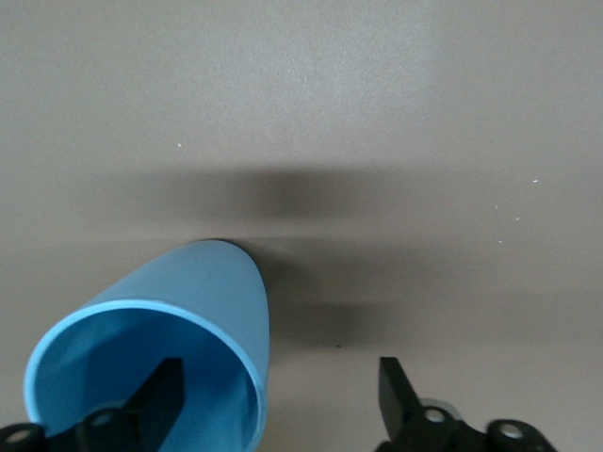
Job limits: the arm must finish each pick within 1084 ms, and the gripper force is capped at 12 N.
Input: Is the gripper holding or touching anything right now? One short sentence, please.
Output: One finger overlaps the open mouth of the blue cup, but the gripper doesn't appear to be closed on anything.
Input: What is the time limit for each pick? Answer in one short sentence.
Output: Each pick must be finished within 1084 ms.
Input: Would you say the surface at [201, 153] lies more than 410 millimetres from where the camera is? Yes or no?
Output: No
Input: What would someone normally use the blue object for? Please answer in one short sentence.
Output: It is normally used for holding a drink.
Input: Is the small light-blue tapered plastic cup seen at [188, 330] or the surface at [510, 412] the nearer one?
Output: Checking the small light-blue tapered plastic cup seen at [188, 330] against the surface at [510, 412], the one with less depth is the small light-blue tapered plastic cup seen at [188, 330].
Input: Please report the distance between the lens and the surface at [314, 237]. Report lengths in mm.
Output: In this image, the depth of the surface at [314, 237] is roughly 218 millimetres.
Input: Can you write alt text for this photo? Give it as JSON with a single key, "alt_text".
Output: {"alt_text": "A light blue cup on a plain grey surface, with two black gripper fingers at the bottom edge."}
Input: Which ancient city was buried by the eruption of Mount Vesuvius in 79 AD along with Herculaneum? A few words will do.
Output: Pompeii
